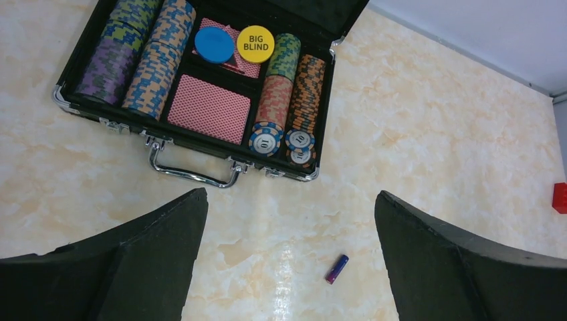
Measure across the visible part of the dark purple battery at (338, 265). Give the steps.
Physical size ≈ 4.3 cm
Edge pixels: (327, 282), (345, 255)
Size in pixels = sqrt((345 - 327)^2 + (282 - 255)^2) = 32 px
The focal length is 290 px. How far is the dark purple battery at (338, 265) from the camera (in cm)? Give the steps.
Depth = focal length * physical size / size in pixels = 290 * 4.3 / 32 = 39.0 cm
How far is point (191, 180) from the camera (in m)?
0.346
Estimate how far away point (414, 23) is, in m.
0.607
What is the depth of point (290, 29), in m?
0.411
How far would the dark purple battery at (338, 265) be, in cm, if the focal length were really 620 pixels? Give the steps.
Depth = focal length * physical size / size in pixels = 620 * 4.3 / 32 = 83.3 cm
